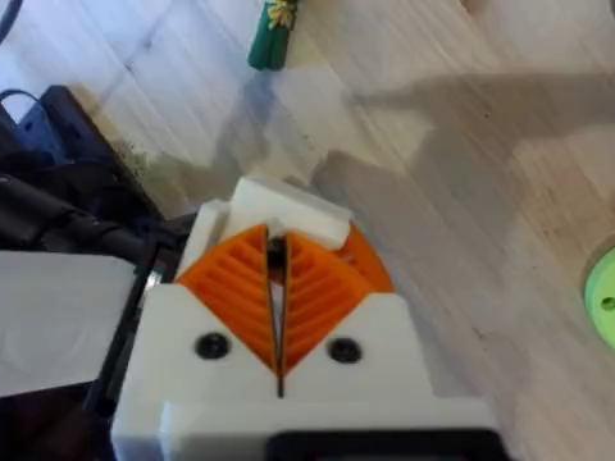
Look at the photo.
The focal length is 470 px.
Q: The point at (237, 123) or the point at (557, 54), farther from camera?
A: The point at (237, 123) is more distant.
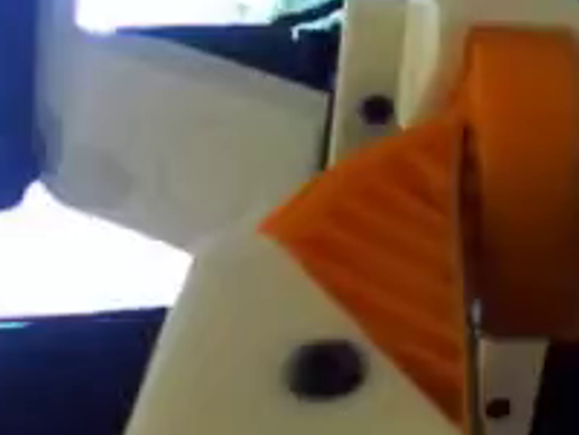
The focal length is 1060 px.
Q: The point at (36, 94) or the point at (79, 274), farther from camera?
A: The point at (79, 274) is more distant.
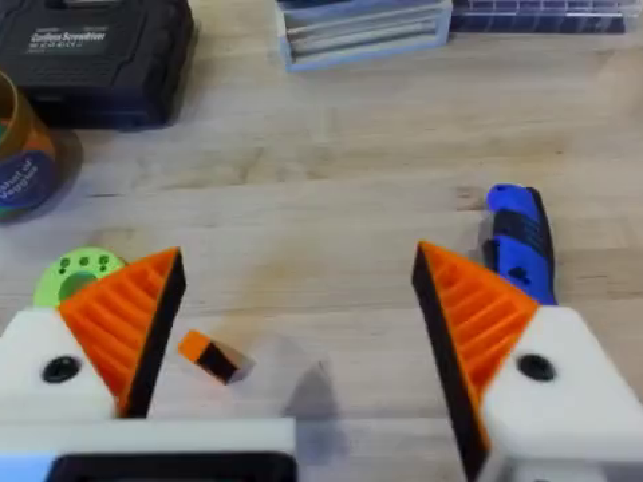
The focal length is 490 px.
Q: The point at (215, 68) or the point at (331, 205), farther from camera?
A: The point at (215, 68) is more distant.
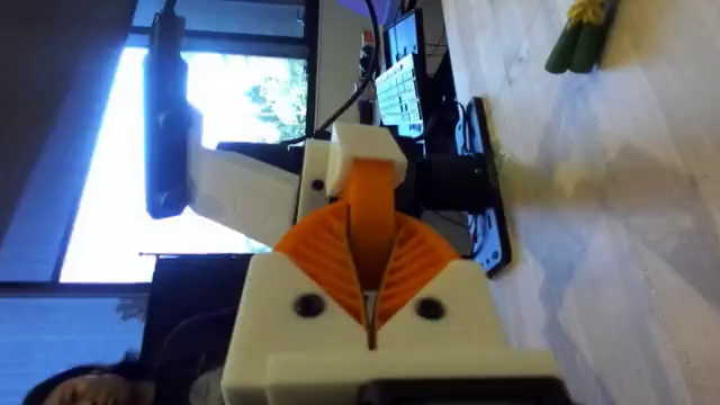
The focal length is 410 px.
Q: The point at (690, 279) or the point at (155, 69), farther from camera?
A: The point at (155, 69) is more distant.
